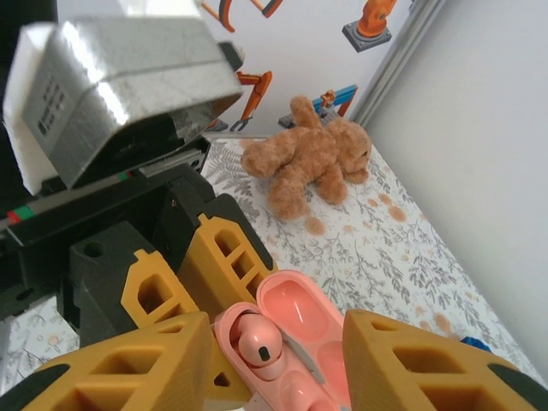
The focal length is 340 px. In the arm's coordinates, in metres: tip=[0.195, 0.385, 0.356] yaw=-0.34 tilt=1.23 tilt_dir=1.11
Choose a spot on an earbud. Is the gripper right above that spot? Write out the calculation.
Earbud: at (258, 334)
Where the gripper would land: (250, 360)
Gap right in the image ≈ 0.001 m
Gap up in the image ≈ 0.009 m
Image right, in the arm's axes = (cos(yaw), sin(yaw)) = (cos(-0.34), sin(-0.34)) = (0.943, -0.333)
Image up, in the arm's axes = (-sin(yaw), cos(yaw)) = (0.333, 0.943)
Move = gap right × image right + gap up × image up = 0.001 × (0.943, -0.333) + 0.009 × (0.333, 0.943) = (0.004, 0.008) m
Target = tip + move = (0.195, 0.385) + (0.004, 0.008) = (0.199, 0.393) m
Distance to move = √(0.004² + 0.008²) = 0.009 m
Lined up (within 0.02 m)? 0.009 < 0.02, so yes
